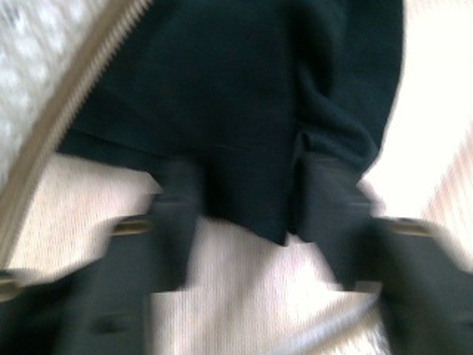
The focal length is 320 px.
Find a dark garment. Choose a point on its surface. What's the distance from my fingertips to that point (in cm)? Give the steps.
Where the fingertips would meet: at (259, 183), depth ≈ 11.2 cm
Dark garment: at (247, 83), depth ≈ 10.0 cm
Ahead = object depth - fingertip depth = 10.0 - 11.2 = -1.2 cm
Right of the fingertips ≈ -0.5 cm
Down from the fingertips ≈ -3.1 cm
Distance = √(ahead² + right² + down²) = √((-1.2)² + (-0.5)² + (-3.1)²) = 3.4 cm
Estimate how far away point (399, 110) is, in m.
0.15
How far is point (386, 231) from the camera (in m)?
0.07
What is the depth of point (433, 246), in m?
0.06
